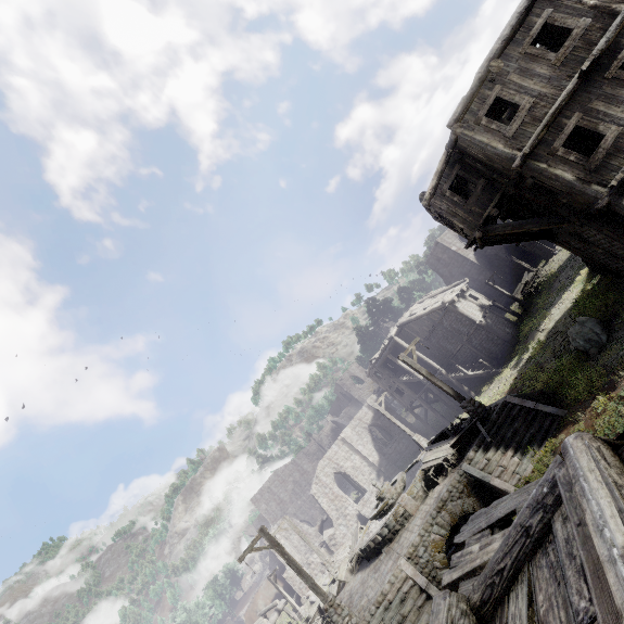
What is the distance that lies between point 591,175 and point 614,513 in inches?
510

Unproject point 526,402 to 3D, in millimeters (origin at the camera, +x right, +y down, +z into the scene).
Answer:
(8953, 3789, 14514)

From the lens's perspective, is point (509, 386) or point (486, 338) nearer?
point (509, 386)

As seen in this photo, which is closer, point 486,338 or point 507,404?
point 507,404

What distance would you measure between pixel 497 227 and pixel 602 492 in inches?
567

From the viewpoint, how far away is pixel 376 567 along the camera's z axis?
15227 mm

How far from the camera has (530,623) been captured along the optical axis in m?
2.51

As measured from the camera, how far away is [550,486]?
305 cm

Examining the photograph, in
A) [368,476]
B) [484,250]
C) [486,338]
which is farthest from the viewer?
[484,250]

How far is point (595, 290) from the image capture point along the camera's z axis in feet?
64.4

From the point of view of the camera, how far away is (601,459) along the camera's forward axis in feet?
8.68

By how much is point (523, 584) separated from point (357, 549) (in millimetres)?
17489

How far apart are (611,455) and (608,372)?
499 inches

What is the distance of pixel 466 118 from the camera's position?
42.9 ft

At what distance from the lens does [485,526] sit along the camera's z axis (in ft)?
18.8

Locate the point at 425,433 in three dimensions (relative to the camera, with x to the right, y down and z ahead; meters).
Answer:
(13.14, 14.08, 39.69)

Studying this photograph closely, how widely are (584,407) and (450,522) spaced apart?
6.37 meters

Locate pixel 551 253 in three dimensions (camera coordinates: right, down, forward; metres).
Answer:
(24.92, -5.97, 36.92)

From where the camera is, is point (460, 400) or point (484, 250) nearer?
point (460, 400)

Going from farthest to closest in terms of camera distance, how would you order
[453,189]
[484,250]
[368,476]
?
[484,250], [368,476], [453,189]

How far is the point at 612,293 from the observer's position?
17325 mm

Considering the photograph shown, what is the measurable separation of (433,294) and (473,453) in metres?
25.1

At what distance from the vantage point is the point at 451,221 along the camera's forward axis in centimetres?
1608
